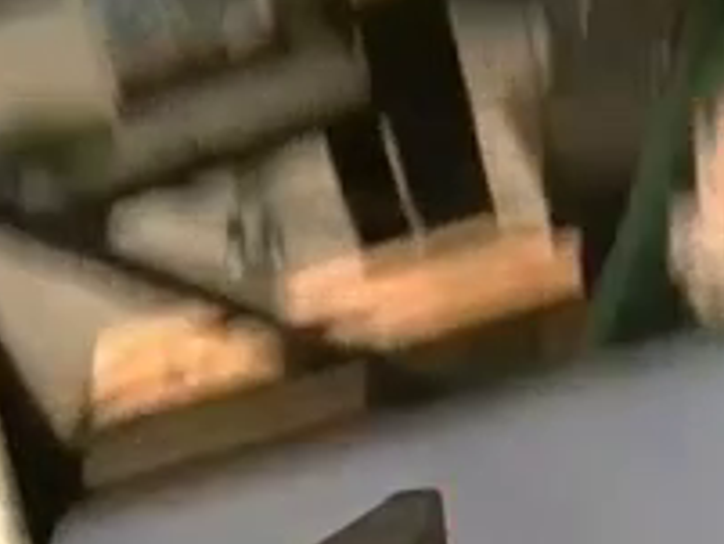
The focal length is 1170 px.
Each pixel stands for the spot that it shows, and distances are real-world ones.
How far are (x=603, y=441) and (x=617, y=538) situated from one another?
0.07 metres

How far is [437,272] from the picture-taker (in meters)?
0.82

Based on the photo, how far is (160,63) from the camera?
1.07 m

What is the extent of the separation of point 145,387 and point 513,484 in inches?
10.59

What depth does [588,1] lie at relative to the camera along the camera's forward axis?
218 mm

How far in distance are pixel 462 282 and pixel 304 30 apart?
34.6cm

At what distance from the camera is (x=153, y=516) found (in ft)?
2.31

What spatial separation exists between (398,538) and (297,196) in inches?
36.50

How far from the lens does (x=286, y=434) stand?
0.71 meters

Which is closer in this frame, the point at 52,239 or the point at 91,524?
the point at 52,239

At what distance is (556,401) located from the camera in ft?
2.24

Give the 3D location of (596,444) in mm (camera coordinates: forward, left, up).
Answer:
(641, -132, -97)

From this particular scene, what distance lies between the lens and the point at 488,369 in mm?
709

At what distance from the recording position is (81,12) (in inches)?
50.45

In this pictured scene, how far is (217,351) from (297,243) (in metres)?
0.18

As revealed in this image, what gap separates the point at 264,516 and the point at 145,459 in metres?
0.09

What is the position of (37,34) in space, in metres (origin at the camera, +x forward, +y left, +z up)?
(1.275, 0.317, 0.237)

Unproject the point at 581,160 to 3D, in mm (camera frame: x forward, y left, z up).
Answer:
(618, -118, 59)

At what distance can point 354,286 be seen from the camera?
0.83m
